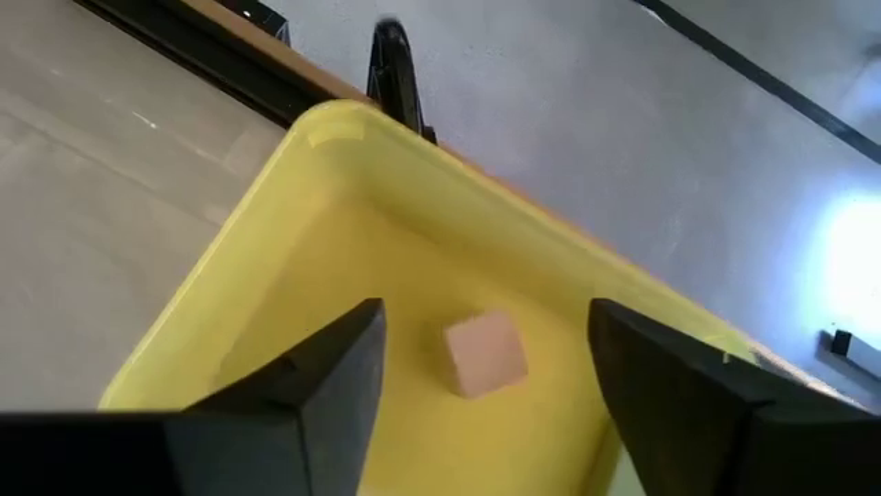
the tan block at x=485, y=353 L-R distance from jaws ... 0.8 centimetres right
gripper-frame vertical shift to the tan block at x=485, y=353 ... 4.5 centimetres down
the tan block at x=485, y=353 camera distance ... 17.7 centimetres
